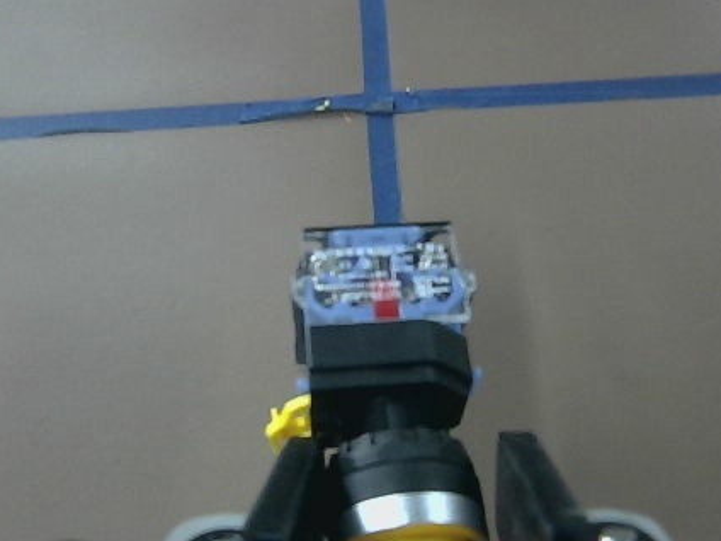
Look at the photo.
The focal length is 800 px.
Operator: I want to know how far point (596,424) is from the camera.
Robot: Around 0.227 meters
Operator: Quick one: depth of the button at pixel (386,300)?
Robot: Around 0.165 meters
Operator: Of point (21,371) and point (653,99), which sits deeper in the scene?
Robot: Point (653,99)
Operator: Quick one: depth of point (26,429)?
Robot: Around 0.225 meters
